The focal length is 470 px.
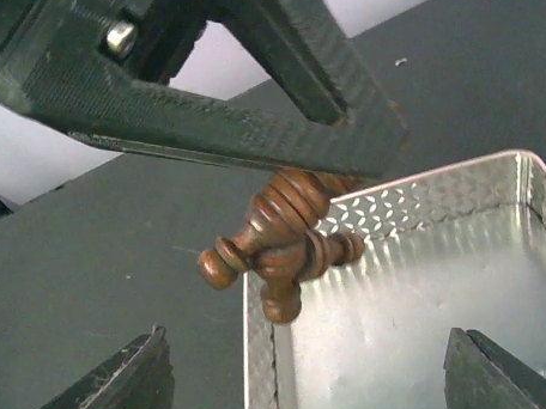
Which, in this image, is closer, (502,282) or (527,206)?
(502,282)

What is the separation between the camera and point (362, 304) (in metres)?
0.275

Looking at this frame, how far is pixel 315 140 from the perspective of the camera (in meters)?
0.102

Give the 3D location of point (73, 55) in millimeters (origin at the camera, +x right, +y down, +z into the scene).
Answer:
(-35, -26, 83)

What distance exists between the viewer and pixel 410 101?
394 millimetres

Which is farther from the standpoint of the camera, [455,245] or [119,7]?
[455,245]

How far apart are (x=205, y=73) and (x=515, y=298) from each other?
1.340ft

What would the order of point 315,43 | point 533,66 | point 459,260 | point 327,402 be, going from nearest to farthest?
1. point 315,43
2. point 327,402
3. point 459,260
4. point 533,66

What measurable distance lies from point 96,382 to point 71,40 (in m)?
0.057

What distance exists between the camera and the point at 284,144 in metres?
0.100

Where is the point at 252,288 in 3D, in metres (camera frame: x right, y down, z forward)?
(-0.011, 0.046, 0.258)

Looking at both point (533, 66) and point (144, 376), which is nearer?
point (144, 376)

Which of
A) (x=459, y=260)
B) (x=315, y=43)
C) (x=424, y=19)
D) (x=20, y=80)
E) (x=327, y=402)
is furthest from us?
(x=424, y=19)

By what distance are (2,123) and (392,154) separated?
19.82 inches

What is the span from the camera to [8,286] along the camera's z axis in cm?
40.5

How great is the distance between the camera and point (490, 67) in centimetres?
38.9

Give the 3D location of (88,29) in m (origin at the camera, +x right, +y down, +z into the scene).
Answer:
(-0.033, -0.031, 0.083)

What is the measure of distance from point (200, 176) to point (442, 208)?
21.9 cm

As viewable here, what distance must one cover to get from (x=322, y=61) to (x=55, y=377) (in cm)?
30.6

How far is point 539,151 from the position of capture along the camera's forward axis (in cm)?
31.1

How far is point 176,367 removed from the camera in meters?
0.293

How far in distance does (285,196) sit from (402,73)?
356mm

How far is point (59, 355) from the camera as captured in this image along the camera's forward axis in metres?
0.332
